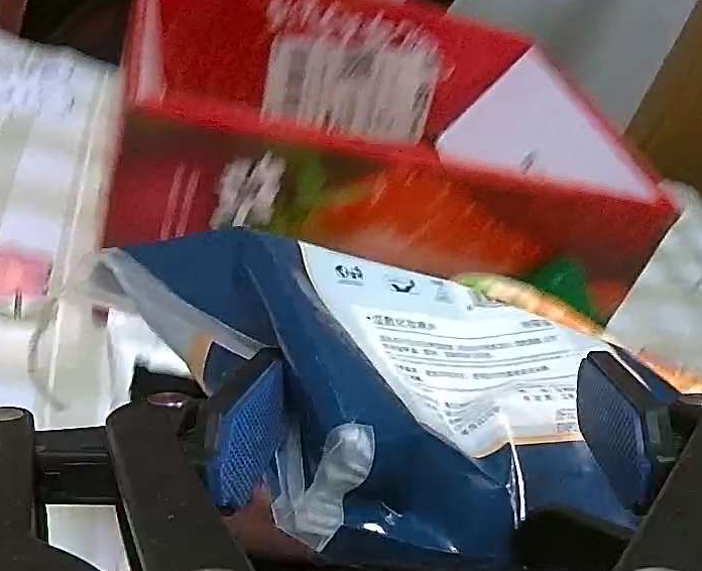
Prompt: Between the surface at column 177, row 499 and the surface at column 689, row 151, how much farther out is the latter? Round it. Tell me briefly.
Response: Roughly 78 cm.

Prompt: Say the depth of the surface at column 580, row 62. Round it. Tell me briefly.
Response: Around 122 cm.

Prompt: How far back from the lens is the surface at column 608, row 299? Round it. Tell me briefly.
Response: It's roughly 43 cm from the lens.

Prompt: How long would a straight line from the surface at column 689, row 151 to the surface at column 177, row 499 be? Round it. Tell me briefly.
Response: Roughly 91 cm.

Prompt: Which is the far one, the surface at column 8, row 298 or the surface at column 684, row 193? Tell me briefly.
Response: The surface at column 684, row 193 is farther.

